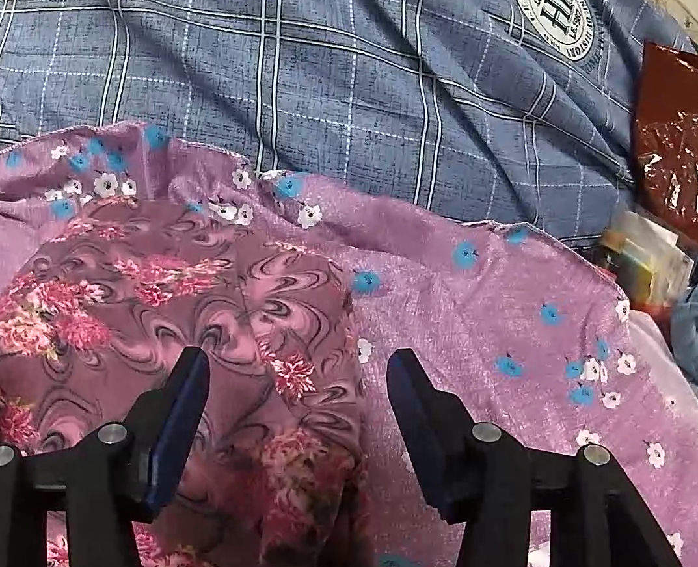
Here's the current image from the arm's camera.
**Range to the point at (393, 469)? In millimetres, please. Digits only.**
221

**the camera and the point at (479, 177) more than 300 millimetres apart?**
Yep.

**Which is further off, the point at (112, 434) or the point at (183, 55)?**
point at (183, 55)

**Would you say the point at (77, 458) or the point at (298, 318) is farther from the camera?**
point at (298, 318)

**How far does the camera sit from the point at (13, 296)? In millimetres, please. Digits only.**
178

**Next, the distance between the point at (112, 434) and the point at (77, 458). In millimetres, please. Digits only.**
10

